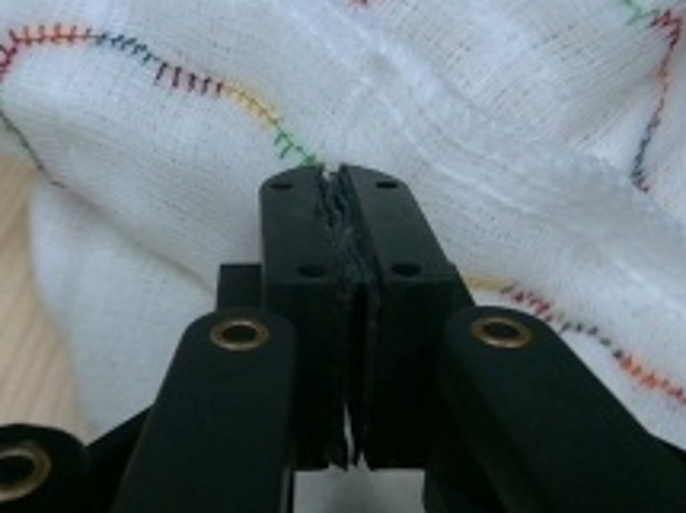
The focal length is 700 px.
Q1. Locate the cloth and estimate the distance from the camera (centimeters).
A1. column 129, row 87, 10.4 cm

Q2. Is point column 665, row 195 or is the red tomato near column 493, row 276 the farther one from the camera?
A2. No red tomato in this image.

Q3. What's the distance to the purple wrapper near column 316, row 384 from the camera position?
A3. Not in view.

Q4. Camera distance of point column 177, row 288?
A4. 11.9 cm.

